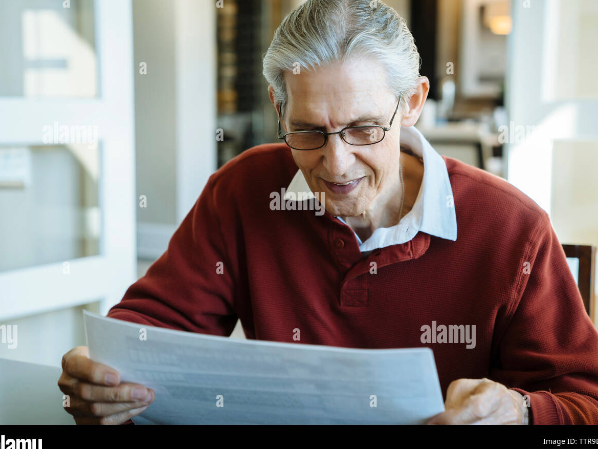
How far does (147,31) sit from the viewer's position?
3.97 metres

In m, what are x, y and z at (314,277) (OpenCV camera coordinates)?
(0.03, 0.09, 1.08)

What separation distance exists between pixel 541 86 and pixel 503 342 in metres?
1.29

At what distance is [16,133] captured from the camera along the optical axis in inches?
78.1

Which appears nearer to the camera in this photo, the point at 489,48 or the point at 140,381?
the point at 140,381

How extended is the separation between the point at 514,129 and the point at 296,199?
46.6 inches

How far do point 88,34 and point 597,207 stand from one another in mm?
1823

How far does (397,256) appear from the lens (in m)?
1.02

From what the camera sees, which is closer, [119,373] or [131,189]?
[119,373]

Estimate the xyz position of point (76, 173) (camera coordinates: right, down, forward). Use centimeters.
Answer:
(-81, -19, 235)

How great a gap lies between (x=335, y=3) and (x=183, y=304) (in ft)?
1.83

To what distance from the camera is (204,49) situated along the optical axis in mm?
4056

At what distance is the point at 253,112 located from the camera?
565 cm

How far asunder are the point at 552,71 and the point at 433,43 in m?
5.65

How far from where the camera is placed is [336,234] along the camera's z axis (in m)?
1.07

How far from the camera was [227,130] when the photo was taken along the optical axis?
5340 millimetres

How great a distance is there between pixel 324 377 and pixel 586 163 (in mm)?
1696

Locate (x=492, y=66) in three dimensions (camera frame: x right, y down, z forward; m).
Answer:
(2.19, -1.79, 7.26)

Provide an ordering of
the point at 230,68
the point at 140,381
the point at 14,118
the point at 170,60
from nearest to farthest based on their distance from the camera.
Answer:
the point at 140,381, the point at 14,118, the point at 170,60, the point at 230,68

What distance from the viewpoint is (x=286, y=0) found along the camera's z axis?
5583 millimetres

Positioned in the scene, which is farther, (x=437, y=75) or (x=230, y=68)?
(x=437, y=75)

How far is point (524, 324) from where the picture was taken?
96 cm

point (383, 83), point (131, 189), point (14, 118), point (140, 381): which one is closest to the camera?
point (140, 381)
